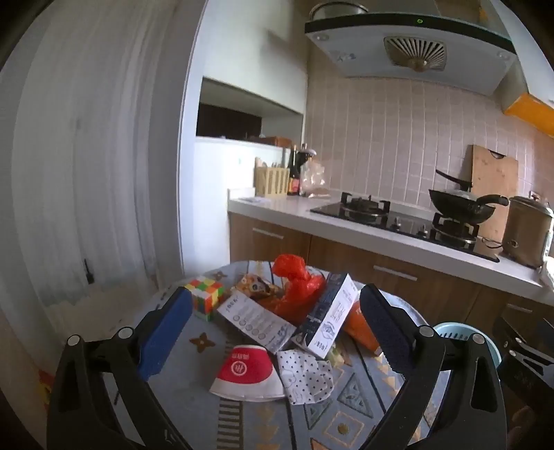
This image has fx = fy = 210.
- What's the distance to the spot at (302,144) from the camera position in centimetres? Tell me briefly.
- The spot at (302,144) sits 123.0 centimetres from the camera.
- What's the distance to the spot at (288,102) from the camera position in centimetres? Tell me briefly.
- The spot at (288,102) sits 104.9 centimetres from the camera.
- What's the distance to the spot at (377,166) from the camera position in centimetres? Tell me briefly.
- The spot at (377,166) sits 102.5 centimetres from the camera.
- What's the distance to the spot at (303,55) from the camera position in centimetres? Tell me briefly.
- The spot at (303,55) sits 101.5 centimetres from the camera.
